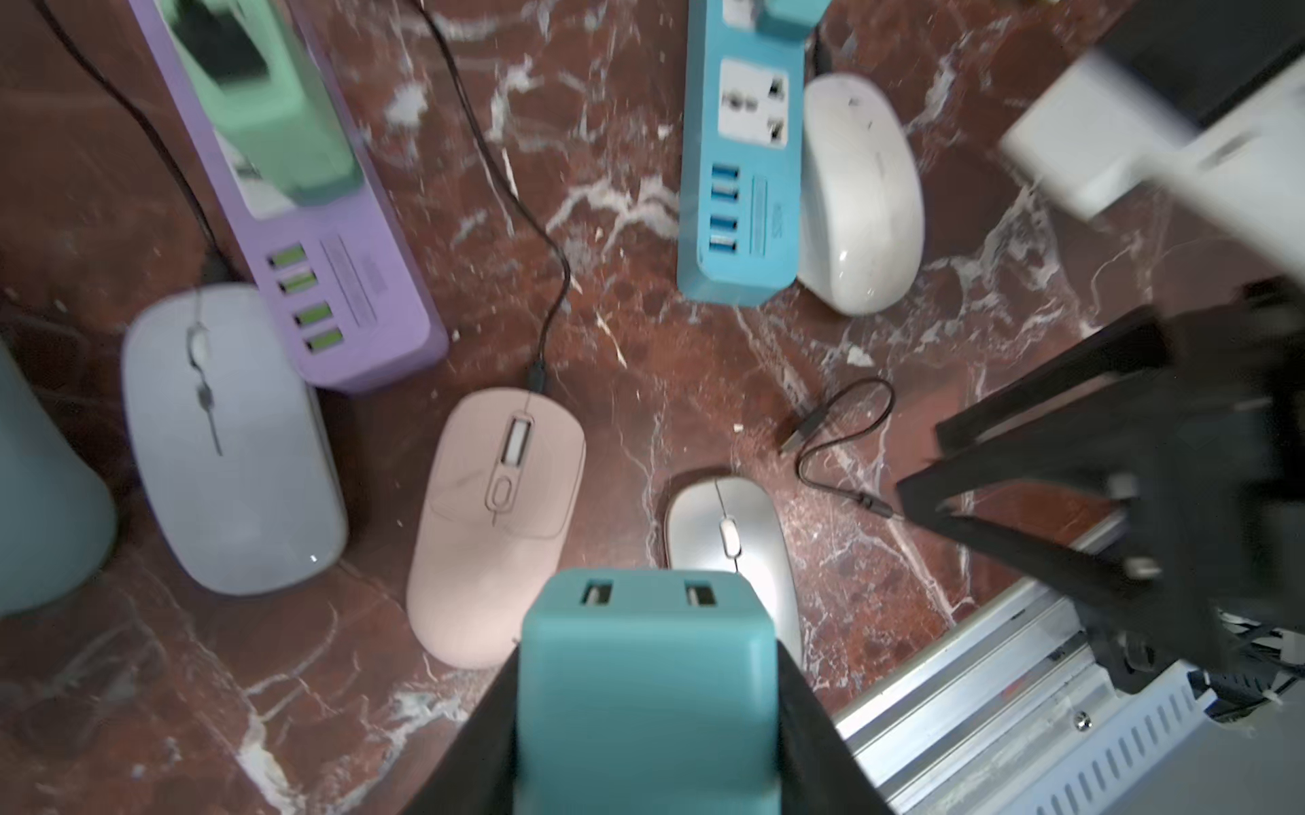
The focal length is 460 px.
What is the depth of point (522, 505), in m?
0.176
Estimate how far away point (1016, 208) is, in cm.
27.7
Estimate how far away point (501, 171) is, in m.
0.215
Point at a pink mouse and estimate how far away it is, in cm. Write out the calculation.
Pixel: (493, 523)
Edges: (421, 511), (564, 547)
Size in pixels = √((564 − 421)² + (547 − 511)²) = 147 px
Real size ≈ 5.5 cm
Depth = focal length × real size / size in pixels = 460 × 5.5 / 147 = 17.2 cm
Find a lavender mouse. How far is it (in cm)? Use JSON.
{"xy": [225, 445], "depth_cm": 16.4}
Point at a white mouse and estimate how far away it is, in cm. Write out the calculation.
Pixel: (862, 196)
Edges: (801, 193), (923, 198)
Size in pixels = √((923 − 801)² + (198 − 193)²) = 122 px
Real size ≈ 6.0 cm
Depth = focal length × real size / size in pixels = 460 × 6.0 / 122 = 22.6 cm
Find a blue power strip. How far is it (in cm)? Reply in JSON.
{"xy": [742, 177], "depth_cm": 20.7}
